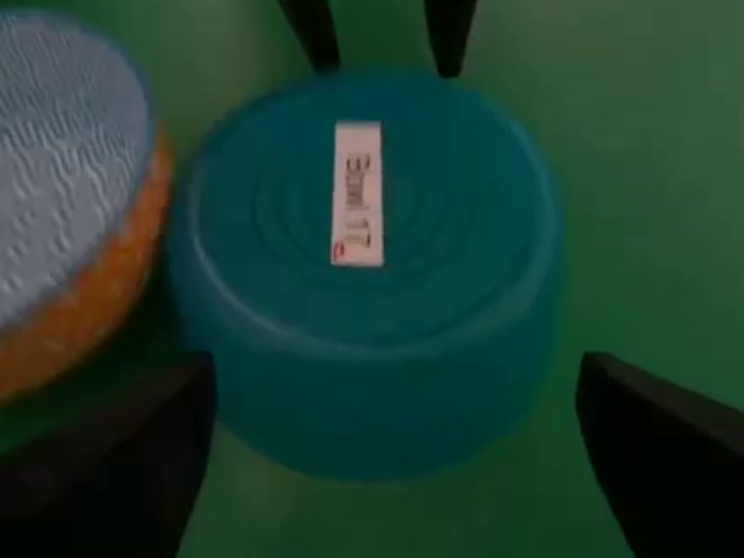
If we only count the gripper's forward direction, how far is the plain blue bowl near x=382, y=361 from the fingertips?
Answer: 1.3 centimeters
